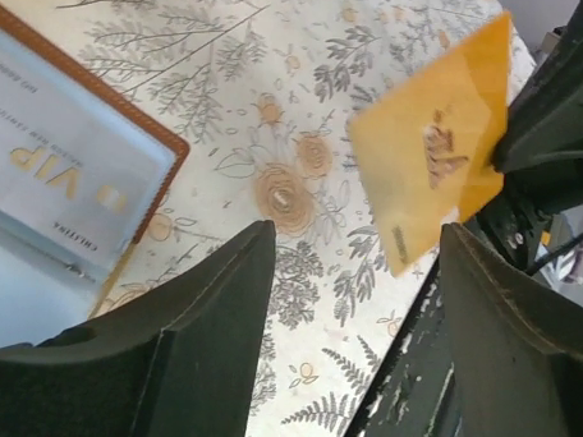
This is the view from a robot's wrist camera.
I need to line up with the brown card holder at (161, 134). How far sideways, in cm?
Left by 9.3 centimeters
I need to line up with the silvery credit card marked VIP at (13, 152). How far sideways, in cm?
Left by 12.9 centimeters
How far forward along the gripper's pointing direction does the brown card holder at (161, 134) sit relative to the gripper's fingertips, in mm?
Approximately 92 millimeters
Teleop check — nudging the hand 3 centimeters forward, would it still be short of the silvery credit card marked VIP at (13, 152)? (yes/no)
Yes
